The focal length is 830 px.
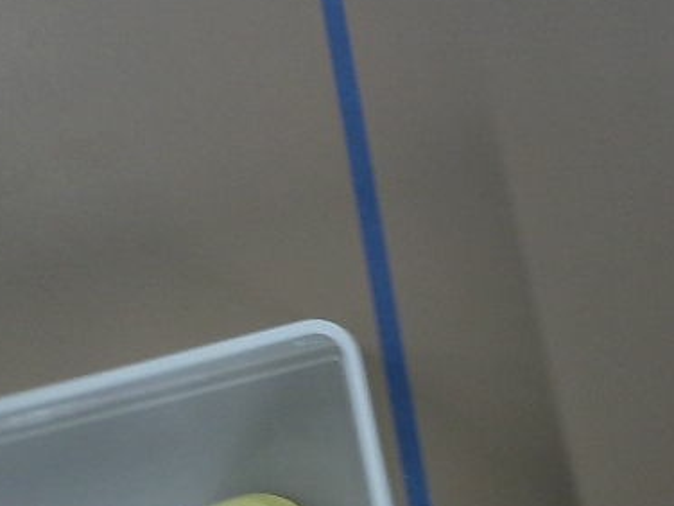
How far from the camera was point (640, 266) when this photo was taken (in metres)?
0.360

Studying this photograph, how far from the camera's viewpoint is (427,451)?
0.364m

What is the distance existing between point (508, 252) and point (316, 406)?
109 millimetres

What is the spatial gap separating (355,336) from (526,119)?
124mm

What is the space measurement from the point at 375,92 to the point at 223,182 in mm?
80

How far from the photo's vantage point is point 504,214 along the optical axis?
36.8 cm

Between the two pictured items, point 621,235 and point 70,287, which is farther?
point 70,287

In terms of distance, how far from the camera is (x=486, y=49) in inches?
14.78

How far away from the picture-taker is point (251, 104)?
1.264ft

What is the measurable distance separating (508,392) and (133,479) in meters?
0.171

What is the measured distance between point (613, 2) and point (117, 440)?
297mm

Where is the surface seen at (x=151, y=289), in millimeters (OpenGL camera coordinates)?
(-83, -17, -384)

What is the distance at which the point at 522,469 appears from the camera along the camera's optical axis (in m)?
0.358

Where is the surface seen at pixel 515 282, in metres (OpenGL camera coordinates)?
(0.079, -0.013, -0.365)

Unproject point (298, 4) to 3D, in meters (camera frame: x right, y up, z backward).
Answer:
(-0.017, 0.114, -0.387)

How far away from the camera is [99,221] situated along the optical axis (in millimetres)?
389

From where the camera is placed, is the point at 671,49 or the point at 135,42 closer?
the point at 671,49

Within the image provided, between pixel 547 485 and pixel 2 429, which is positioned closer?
pixel 547 485

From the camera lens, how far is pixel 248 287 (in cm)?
37.9

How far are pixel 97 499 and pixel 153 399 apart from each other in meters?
0.051

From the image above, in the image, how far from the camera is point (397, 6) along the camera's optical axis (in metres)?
0.382
